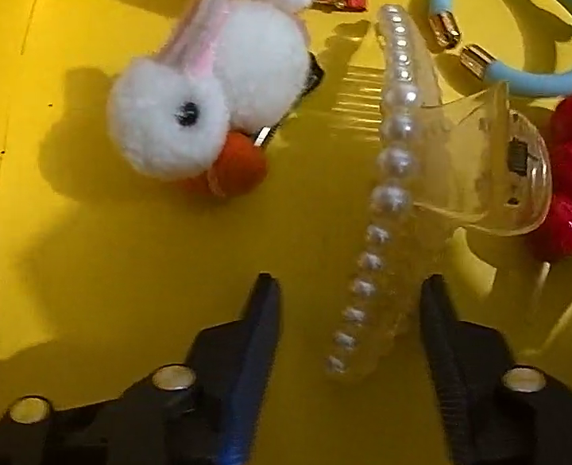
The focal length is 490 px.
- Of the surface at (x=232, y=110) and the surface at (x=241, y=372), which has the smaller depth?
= surface at (x=241, y=372)
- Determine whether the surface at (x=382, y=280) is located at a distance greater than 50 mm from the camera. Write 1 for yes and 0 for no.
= 1
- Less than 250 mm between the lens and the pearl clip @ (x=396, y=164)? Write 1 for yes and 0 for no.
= 1
